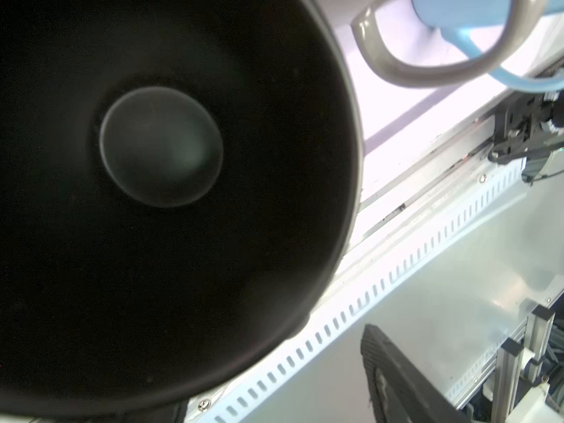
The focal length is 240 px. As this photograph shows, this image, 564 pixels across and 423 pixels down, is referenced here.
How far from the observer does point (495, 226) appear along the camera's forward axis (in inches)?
12.89

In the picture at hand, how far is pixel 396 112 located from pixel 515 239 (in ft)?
1.118

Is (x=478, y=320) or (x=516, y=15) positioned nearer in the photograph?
(x=516, y=15)

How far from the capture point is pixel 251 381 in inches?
8.37

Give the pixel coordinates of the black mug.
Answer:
(129, 256)

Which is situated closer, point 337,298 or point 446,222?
point 337,298

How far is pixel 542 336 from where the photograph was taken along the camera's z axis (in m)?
0.524

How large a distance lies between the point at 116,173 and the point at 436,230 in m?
0.300

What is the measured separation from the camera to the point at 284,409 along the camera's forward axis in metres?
0.247

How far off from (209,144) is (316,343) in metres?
0.203

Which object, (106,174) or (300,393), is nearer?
(106,174)

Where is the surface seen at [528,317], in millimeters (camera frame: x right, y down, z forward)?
(535, 216, 522)

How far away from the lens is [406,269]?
0.874 feet

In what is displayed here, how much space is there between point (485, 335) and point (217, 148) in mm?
569

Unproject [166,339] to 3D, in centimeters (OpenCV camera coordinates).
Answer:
(-3.5, 3.6, 7.2)

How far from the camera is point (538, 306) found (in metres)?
0.528

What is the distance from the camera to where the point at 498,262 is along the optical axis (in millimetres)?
368

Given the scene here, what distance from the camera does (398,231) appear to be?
0.792 feet
